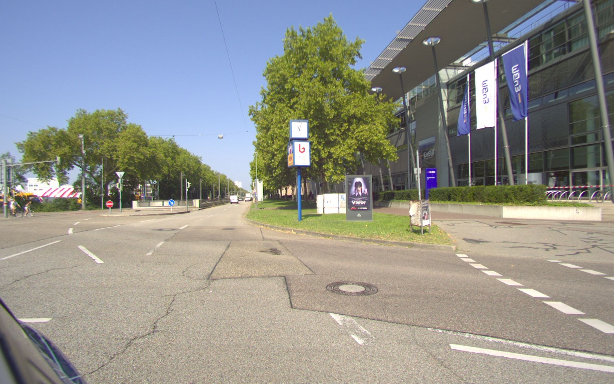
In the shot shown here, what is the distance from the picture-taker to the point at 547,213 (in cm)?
1710

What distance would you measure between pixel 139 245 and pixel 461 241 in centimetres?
1024

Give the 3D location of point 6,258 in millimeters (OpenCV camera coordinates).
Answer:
(-6932, 1536, 7471)

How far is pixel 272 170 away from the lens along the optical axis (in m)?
31.6

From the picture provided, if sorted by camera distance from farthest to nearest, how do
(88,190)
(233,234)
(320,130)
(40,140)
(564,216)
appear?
(88,190), (40,140), (320,130), (564,216), (233,234)

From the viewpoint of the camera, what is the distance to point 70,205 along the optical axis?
48.9m

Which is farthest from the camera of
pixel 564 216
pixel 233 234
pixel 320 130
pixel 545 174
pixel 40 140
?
pixel 40 140

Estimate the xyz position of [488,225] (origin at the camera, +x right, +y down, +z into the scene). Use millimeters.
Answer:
(8393, 1509, 14405)

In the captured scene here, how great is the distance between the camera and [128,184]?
66670mm

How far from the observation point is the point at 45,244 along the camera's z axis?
9.46 m

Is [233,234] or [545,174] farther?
[545,174]

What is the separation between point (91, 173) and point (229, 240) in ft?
181

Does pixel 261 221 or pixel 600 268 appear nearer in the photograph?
pixel 600 268

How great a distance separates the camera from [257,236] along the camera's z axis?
12.6 meters

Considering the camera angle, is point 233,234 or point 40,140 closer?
point 233,234

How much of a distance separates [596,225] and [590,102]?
20.0 m

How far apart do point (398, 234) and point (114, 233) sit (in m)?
10.8

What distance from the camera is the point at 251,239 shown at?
11407 mm

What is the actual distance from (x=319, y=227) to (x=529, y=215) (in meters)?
12.1

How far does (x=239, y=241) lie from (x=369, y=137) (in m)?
17.7

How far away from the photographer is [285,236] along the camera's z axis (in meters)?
12.5

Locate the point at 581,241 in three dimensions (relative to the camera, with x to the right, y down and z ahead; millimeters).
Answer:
(8591, 1509, 9811)

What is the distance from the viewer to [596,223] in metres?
14.5
